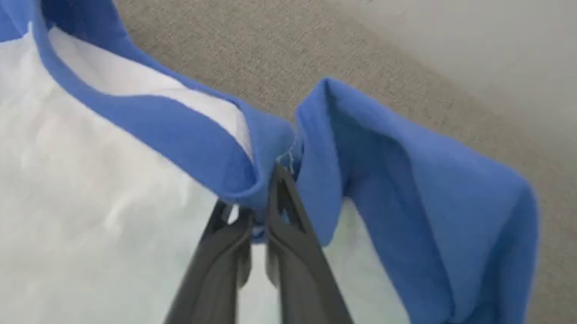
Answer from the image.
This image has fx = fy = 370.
Question: quick check: pixel x=134, y=36 or pixel x=25, y=156 closer to cam?
Answer: pixel x=25, y=156

Question: quick check: pixel x=204, y=20 or pixel x=95, y=92 closer to cam?
Answer: pixel x=95, y=92

Question: quick check: pixel x=85, y=230 or pixel x=165, y=23 closer to cam?
Answer: pixel x=85, y=230

Question: What's the distance from my viewpoint to pixel x=47, y=162?
Answer: approx. 15.9 cm

Question: What is the Euclidean distance between pixel x=134, y=36 and pixel x=95, y=92?
Answer: approx. 5.8 cm

